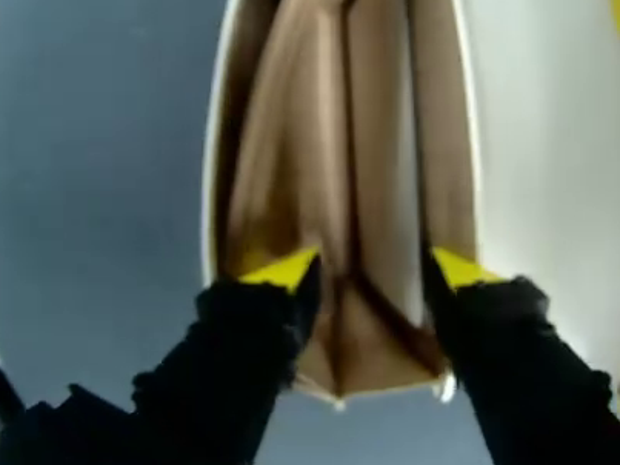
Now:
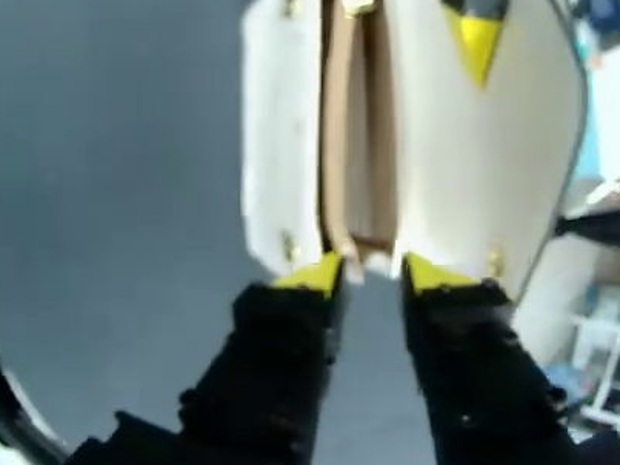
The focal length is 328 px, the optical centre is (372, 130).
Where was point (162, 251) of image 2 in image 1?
[158, 290]
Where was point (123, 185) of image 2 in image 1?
[111, 205]
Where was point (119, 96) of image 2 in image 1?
[107, 92]
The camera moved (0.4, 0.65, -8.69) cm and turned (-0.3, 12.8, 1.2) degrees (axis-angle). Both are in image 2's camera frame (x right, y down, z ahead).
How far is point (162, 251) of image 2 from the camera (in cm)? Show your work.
Same point in image 1: (158, 290)
Lens distortion: too large to triangulate
Depth ≈ 21.0 cm
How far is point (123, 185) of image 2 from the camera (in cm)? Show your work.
Same point in image 1: (111, 205)
Lens distortion: too large to triangulate
Depth ≈ 19.8 cm
